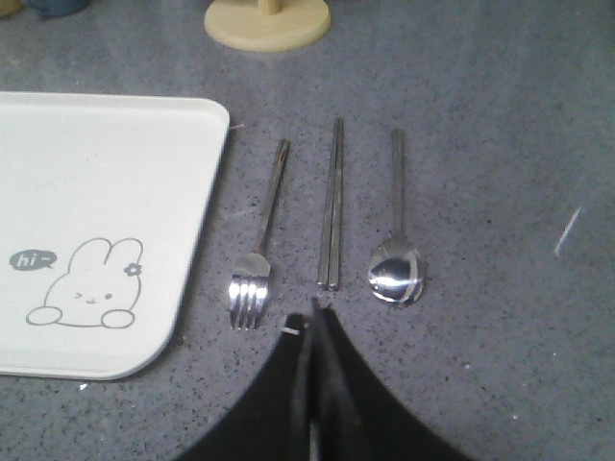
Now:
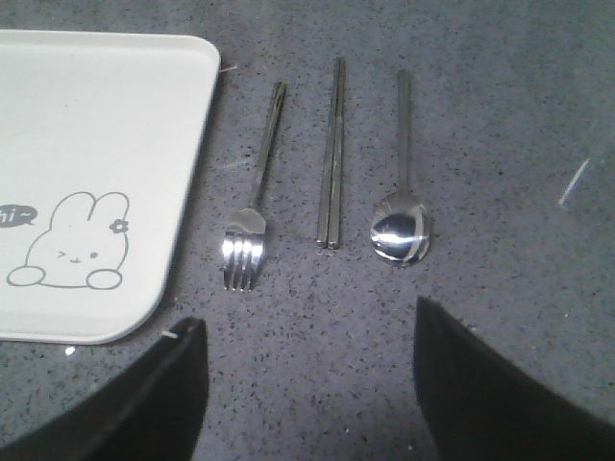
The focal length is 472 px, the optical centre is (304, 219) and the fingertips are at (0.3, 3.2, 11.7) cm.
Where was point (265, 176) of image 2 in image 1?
[270, 224]
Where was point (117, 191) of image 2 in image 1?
[132, 237]
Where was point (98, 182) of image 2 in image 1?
[114, 229]
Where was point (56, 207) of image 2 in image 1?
[74, 252]
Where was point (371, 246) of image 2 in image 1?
[369, 288]
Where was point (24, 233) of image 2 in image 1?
[44, 276]
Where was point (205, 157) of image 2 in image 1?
[214, 206]
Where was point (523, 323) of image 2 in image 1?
[513, 361]
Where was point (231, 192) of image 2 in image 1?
[237, 238]
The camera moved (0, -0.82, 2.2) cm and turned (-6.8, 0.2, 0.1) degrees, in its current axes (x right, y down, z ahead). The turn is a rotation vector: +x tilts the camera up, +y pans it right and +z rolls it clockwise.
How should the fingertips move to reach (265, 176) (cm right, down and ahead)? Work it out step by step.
In image 1: (270, 224)
Lens distortion: small
With the camera's turn undone = (270, 224) rotated by (6.8, -0.2, -0.1) degrees = (268, 168)
Disparity in y = 168 - 176 = -8 px, too small to triangulate
Estimated depth ≈ 32.5 cm
Right of the camera = (x - centre x) × depth / focal length = (265 - 304) × 32.5 / 472 = -2.7 cm
Down from the camera = (y - centre y) × depth / focal length = (176 - 219) × 32.5 / 472 = -3.0 cm
From the fingertips = (right, down, depth) - fingertips = (-2.7, -3.0, 32.5) - (0.3, 3.2, 11.7) = (-3.0, -6.2, 20.8) cm
Between the fingers? no
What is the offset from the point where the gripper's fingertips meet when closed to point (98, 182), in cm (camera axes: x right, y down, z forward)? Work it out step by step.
In image 1: (114, 229)
Lens distortion: small
With the camera's turn undone = (114, 229) rotated by (6.8, -0.2, -0.1) degrees = (111, 173)
Disparity in x = 111 - 98 = 13 px
Pixels from centre = 111 - 304 = -193 px
Depth = (focal length × move right - pixels from centre × move ahead) / disparity = (472 × 0 - (-193) × 2.2) / 13 = (0 - (-424.6)) / 13 = 424.6 / 13 = 32.7 cm
Right of the camera = (x - centre x) × depth / focal length = (98 - 304) × 32.7 / 472 = -14.3 cm
Down from the camera = (y - centre y) × depth / focal length = (182 - 219) × 32.7 / 472 = -2.6 cm
From the fingertips = (right, down, depth) - fingertips = (-14.3, -2.6, 32.7) - (0.3, 3.2, 11.7) = (-14.6, -5.8, 21.0) cm
Between the fingers? no
